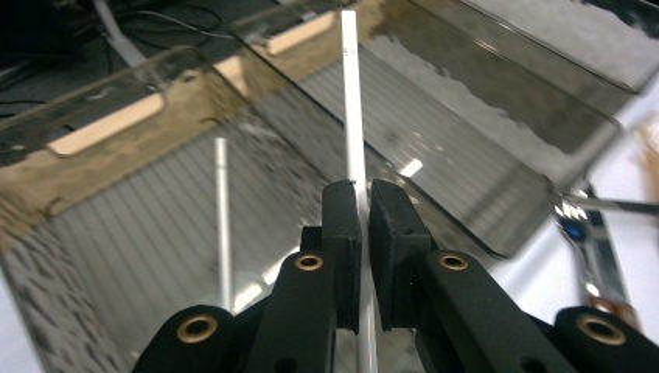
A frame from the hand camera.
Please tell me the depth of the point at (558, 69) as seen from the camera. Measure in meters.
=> Roughly 0.28 meters.
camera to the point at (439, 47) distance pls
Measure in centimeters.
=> 33 centimeters or so.
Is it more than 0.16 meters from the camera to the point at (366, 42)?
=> Yes.
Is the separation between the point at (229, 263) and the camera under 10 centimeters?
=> No.
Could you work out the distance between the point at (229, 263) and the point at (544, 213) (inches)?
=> ~9 inches
